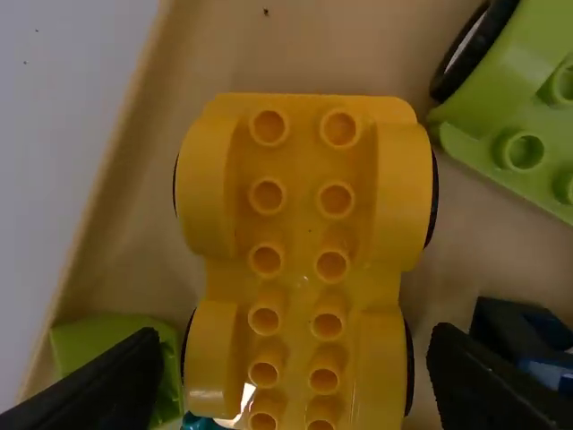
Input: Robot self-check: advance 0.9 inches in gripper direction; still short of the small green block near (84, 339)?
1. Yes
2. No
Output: 2. No
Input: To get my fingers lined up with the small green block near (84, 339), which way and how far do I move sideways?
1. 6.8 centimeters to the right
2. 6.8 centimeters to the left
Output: 2. 6.8 centimeters to the left
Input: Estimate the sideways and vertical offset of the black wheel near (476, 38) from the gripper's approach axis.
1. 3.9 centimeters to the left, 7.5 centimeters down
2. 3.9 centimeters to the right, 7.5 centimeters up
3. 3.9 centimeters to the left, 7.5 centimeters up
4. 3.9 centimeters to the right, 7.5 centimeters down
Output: 2. 3.9 centimeters to the right, 7.5 centimeters up
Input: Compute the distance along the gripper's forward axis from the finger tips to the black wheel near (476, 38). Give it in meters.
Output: 0.015 meters
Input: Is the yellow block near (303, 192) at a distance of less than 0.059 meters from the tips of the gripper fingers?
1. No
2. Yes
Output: 2. Yes
